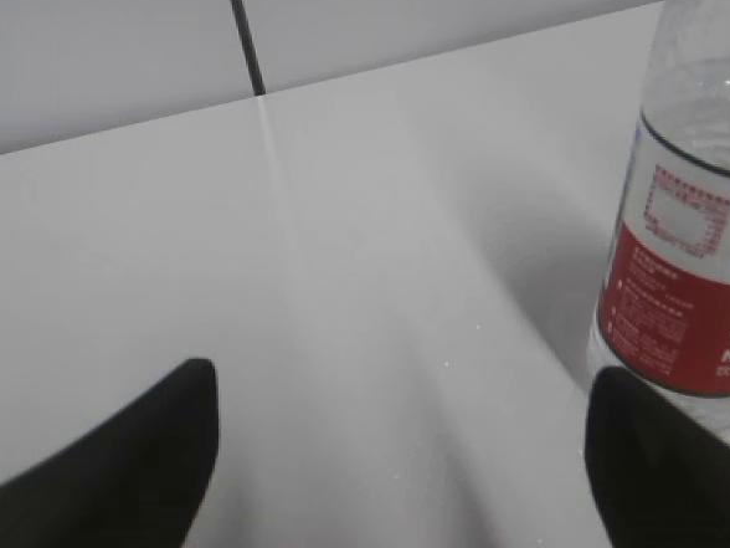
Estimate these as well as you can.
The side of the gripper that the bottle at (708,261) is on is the right.
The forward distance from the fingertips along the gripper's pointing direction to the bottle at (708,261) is 50 millimeters.
